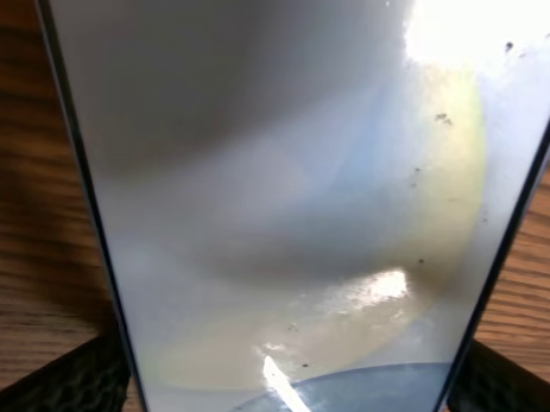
1. How far does the phone lie from the point of view of this shot?
Approximately 6.1 cm.
2. Up or down, in the image from the gripper's camera, to point the fingers at the phone?
Up.
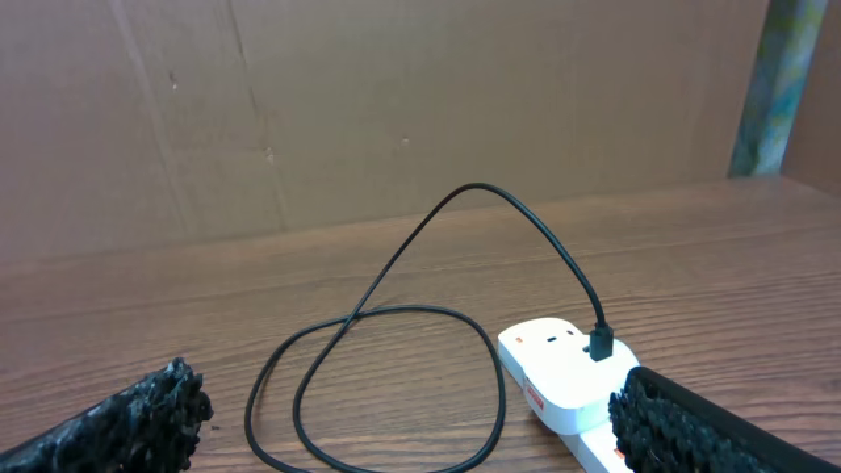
3. How far does the white adapter lie from the point of view of this shot?
Approximately 26.9 cm.
